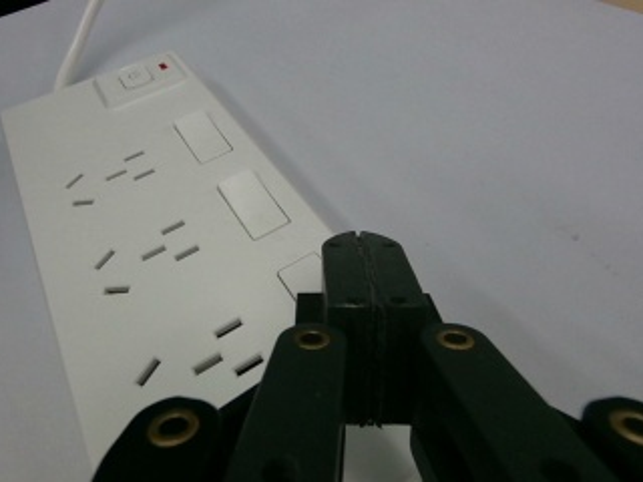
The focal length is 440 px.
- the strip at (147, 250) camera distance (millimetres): 138
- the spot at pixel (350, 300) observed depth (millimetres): 79
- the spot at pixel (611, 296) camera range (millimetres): 143
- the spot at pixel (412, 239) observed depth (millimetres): 164
